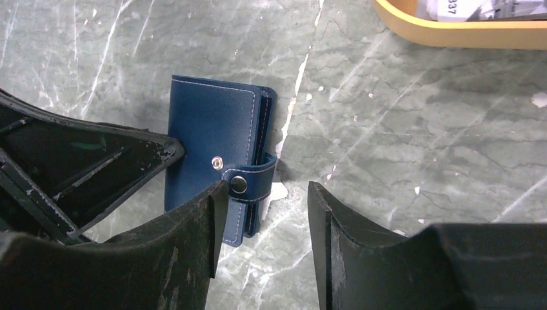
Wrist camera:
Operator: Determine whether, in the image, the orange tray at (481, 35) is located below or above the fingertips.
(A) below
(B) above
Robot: B
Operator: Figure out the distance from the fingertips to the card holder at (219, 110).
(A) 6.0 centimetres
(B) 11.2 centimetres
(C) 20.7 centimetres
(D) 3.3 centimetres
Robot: A
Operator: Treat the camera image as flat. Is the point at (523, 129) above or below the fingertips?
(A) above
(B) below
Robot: A
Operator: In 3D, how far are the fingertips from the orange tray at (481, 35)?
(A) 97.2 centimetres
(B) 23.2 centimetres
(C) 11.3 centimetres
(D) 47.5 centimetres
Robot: C
